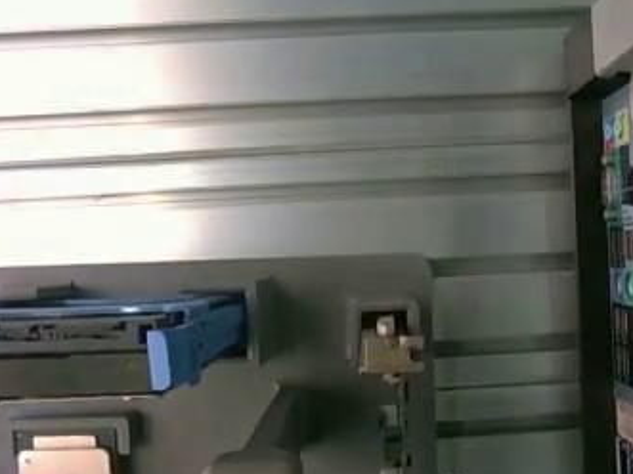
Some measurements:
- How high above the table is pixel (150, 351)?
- It's 16.5 cm up.
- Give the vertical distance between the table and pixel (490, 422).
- Its height is 0.0 cm.
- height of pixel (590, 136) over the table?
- Its height is 1.8 cm.
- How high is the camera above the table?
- The camera is at 36.8 cm.
